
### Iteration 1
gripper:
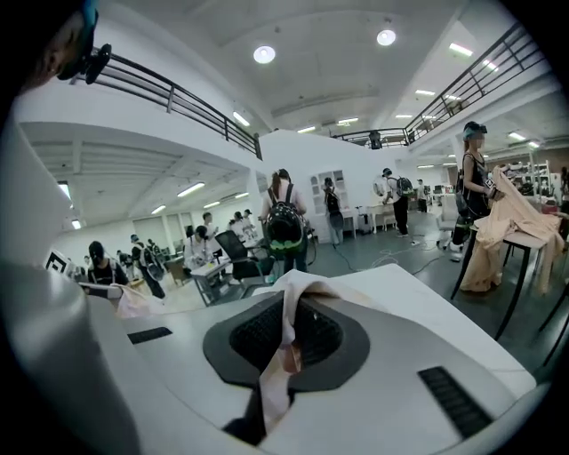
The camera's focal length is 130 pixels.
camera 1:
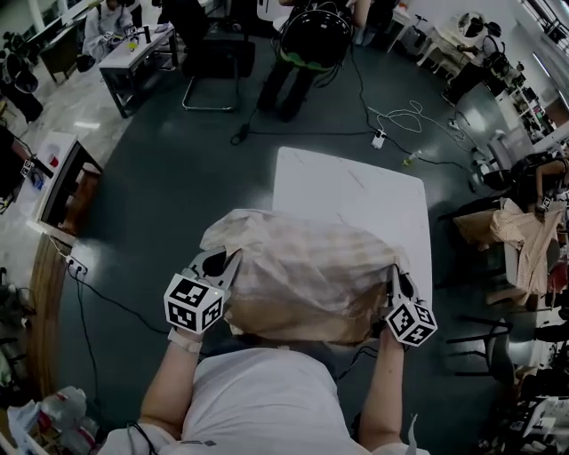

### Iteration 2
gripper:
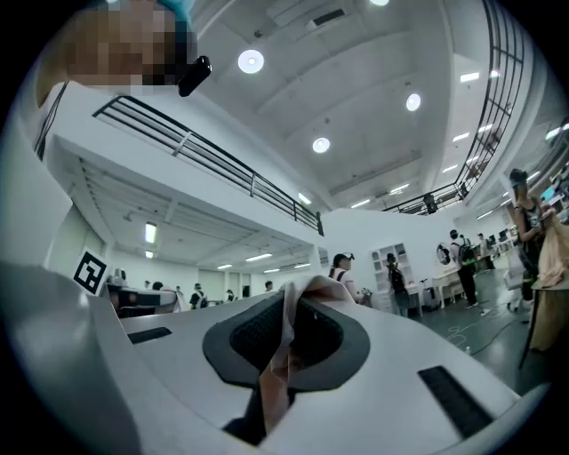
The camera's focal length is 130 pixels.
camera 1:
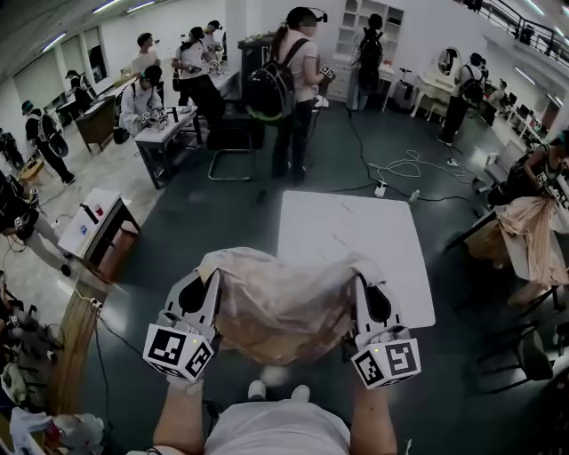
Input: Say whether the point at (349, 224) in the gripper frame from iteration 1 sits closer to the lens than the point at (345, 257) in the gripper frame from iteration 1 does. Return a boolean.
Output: False
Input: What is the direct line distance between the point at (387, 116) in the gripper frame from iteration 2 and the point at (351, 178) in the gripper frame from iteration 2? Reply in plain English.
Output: I'd say 3.32 meters.
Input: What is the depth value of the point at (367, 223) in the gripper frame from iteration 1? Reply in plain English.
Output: It's 3.33 meters away.
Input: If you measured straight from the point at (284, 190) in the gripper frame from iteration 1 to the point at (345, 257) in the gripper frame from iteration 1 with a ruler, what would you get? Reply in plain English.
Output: About 1.80 meters, straight-line.
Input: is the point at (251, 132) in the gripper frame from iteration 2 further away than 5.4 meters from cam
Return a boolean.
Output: False
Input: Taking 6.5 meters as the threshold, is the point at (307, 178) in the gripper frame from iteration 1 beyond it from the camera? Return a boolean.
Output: False
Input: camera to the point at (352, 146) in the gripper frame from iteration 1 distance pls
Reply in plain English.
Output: Roughly 3.31 meters from the viewpoint.
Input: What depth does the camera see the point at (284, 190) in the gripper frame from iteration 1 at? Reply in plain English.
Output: 1.29 meters, roughly.
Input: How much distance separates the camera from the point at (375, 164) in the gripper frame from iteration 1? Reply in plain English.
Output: Its depth is about 3.32 meters.
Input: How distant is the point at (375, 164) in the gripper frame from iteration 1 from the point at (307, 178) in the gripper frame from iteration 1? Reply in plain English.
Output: Roughly 2.03 meters.
